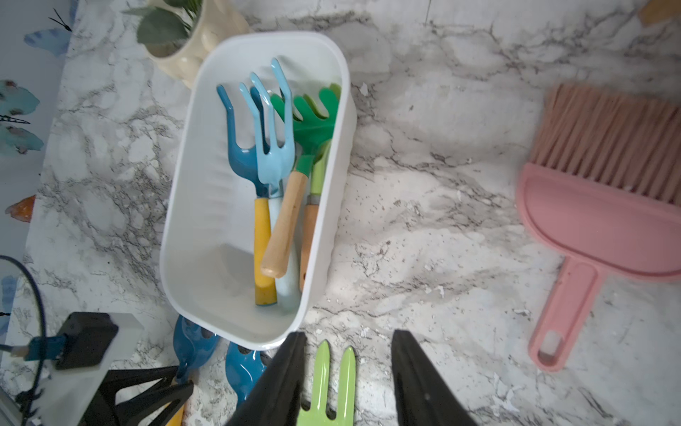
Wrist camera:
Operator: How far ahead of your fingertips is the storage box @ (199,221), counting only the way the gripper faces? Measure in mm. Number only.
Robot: 161
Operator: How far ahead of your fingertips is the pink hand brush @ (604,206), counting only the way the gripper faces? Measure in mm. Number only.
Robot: 94
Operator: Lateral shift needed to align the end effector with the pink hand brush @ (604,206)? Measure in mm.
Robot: right by 188
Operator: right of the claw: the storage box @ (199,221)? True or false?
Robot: False.
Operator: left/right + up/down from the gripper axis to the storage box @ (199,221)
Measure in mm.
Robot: left by 156 and down by 35
